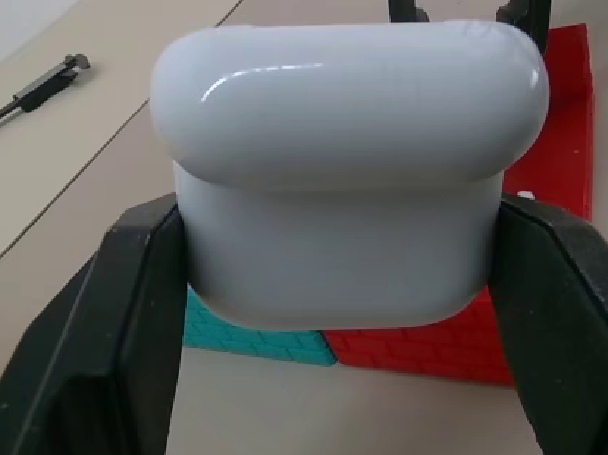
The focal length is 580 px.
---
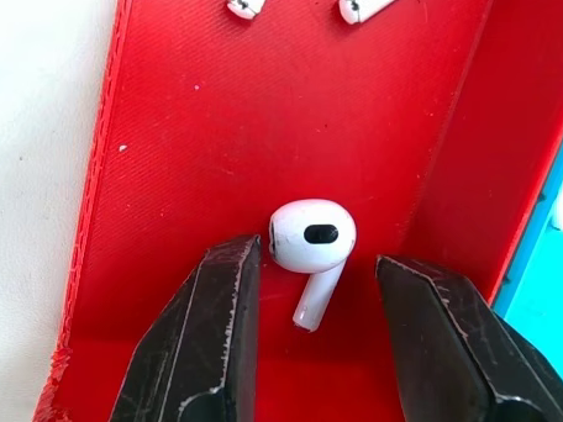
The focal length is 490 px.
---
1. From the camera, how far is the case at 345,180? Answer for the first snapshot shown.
Roughly 7.5 cm from the viewpoint.
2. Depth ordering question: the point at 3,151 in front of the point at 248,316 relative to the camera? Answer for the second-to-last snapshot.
Nope.
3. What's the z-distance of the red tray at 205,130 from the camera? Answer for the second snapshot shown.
Roughly 9.4 cm from the viewpoint.
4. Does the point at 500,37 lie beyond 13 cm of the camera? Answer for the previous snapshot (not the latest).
Nope.
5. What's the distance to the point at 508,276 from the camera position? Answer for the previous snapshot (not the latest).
About 9.0 cm from the camera.
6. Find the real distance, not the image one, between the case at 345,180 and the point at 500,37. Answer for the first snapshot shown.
I get 2.6 cm.
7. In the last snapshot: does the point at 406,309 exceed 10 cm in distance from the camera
Nope.
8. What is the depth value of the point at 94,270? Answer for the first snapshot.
Around 7.3 cm.
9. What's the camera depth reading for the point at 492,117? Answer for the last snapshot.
The point at 492,117 sits about 9.5 cm away.
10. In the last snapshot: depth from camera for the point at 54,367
About 8.9 cm.
